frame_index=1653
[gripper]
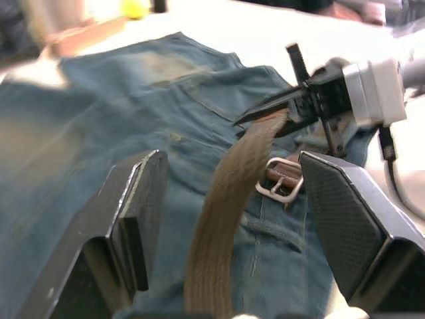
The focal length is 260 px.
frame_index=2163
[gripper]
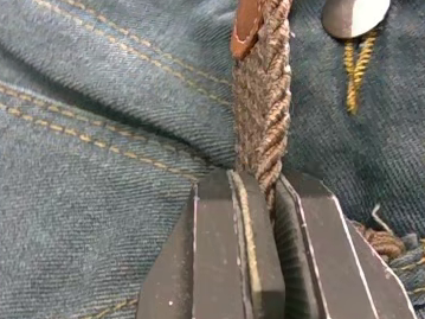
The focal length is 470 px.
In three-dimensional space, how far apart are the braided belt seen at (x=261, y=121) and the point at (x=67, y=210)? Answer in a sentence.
The straight-line distance between the braided belt seen at (x=261, y=121) and the point at (x=67, y=210) is 5.5 cm.

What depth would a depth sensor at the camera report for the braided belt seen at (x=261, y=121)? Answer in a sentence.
In camera coordinates, the braided belt seen at (x=261, y=121) has a depth of 8.6 cm.

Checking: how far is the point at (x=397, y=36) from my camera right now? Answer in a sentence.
In this image, the depth of the point at (x=397, y=36) is roughly 10.7 cm.

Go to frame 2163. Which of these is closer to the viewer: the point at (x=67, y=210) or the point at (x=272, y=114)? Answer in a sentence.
In the depth comparison of the point at (x=67, y=210) and the point at (x=272, y=114), the closer one is the point at (x=272, y=114).

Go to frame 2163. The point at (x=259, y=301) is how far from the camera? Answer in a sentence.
The point at (x=259, y=301) has a depth from the camera of 5.9 cm.

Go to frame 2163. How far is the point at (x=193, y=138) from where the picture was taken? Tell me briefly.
The depth of the point at (x=193, y=138) is 11.9 cm.

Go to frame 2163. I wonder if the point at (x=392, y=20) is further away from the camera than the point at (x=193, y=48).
nope

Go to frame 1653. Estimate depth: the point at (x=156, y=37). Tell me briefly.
The depth of the point at (x=156, y=37) is 59.8 cm.

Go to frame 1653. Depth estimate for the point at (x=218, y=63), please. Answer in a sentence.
From the lens, the point at (x=218, y=63) is about 49.6 cm away.

